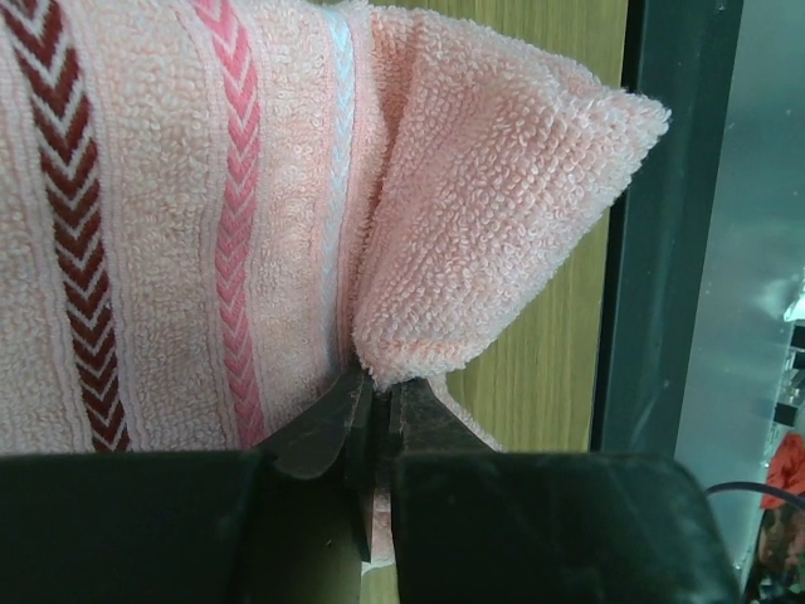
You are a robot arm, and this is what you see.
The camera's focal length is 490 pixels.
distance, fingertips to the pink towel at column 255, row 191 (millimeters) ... 66
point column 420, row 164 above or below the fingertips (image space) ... above
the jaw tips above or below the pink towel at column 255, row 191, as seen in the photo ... below
